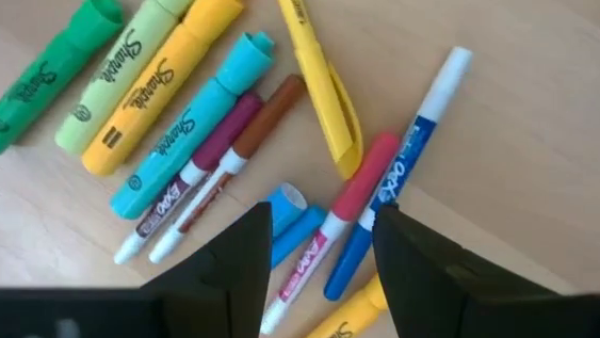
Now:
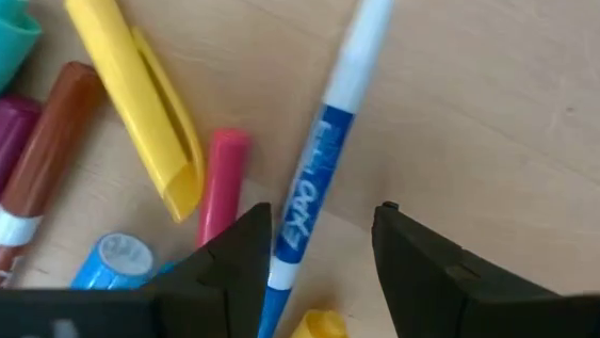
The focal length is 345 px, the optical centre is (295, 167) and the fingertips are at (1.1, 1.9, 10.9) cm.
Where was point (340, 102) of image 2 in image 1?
[428, 115]
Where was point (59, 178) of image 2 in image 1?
[262, 142]
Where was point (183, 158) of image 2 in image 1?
[351, 141]
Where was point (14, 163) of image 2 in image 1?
[243, 128]
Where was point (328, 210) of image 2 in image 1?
[411, 182]
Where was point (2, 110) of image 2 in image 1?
[245, 100]
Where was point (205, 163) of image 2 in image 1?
[365, 147]
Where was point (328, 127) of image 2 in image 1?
[417, 129]
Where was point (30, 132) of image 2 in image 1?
[255, 114]
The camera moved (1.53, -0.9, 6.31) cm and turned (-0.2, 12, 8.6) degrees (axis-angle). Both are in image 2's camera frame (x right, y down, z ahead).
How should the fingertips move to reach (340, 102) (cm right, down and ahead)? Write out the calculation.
Same point in image 1: (428, 115)
Lens distortion: small
Without the rotation = (428, 115) rotated by (0.2, -12, -8.6) degrees = (342, 103)
Parallax in x = 342 - 340 = 2 px, too small to triangulate
Depth by eye ≈ 10.0 cm
Right of the camera = (x - centre x) × depth / focal length = (340 - 295) × 10.0 / 345 = 1.3 cm
Down from the camera = (y - centre y) × depth / focal length = (102 - 167) × 10.0 / 345 = -1.9 cm
Offset = (right, down, depth) - fingertips = (1.3, -1.9, 10.0) - (1.1, 1.9, 10.9) = (0.2, -3.8, -0.9) cm
Between the fingers? no
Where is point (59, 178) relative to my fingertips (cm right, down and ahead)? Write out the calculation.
Same point in image 1: (262, 142)
Lens distortion: small
Without the rotation = (262, 142) rotated by (0.2, -12, -8.6) degrees = (183, 151)
Parallax in x = 183 - 59 = 124 px
Pixels from centre = 183 - 295 = -112 px
Depth = (focal length × move right - pixels from centre × move ahead) / parallax = (345 × 1.53 - (-112) × 6.31) / 124 = (527.85 - (-706.72)) / 124 = 1234.57 / 124 = 10.0 cm
Right of the camera = (x - centre x) × depth / focal length = (59 - 295) × 10.0 / 345 = -6.8 cm
Down from the camera = (y - centre y) × depth / focal length = (178 - 167) × 10.0 / 345 = 0.3 cm
Offset = (right, down, depth) - fingertips = (-6.8, 0.3, 10.0) - (1.1, 1.9, 10.9) = (-7.9, -1.6, -0.9) cm
Between the fingers? no
